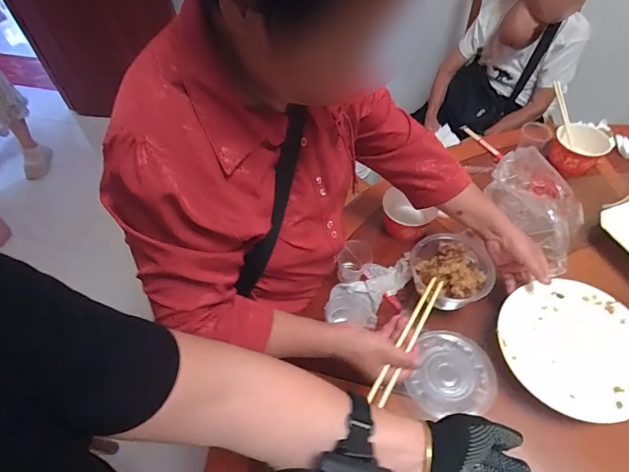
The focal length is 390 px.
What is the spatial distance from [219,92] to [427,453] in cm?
42.0

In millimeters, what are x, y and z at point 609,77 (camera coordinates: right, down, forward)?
(1227, -660, 1622)

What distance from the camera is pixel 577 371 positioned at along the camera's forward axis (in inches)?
24.08

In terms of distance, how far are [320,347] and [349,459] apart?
0.18 metres

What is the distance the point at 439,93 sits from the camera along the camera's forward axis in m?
1.49

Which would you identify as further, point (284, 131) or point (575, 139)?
point (575, 139)

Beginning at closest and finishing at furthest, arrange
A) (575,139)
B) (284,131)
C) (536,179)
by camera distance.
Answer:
1. (284,131)
2. (536,179)
3. (575,139)

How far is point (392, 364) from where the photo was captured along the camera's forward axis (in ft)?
1.70

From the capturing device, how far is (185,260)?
439 mm

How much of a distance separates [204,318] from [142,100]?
260mm

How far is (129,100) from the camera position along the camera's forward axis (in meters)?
0.40

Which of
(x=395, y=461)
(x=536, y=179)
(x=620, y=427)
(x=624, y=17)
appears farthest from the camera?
(x=624, y=17)

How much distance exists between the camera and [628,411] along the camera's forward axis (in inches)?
22.07

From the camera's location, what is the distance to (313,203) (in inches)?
22.21

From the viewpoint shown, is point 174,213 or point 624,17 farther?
point 624,17

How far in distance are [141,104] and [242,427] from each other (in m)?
0.33

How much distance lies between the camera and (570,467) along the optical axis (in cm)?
53.5

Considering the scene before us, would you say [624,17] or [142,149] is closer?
[142,149]

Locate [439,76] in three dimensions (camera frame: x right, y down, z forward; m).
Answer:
(0.473, -0.606, 1.478)

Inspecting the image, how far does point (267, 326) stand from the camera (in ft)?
1.66

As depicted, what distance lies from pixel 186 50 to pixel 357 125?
0.30 metres

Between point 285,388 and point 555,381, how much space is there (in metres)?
0.47

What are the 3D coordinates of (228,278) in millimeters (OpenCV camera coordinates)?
(-110, 54, 500)
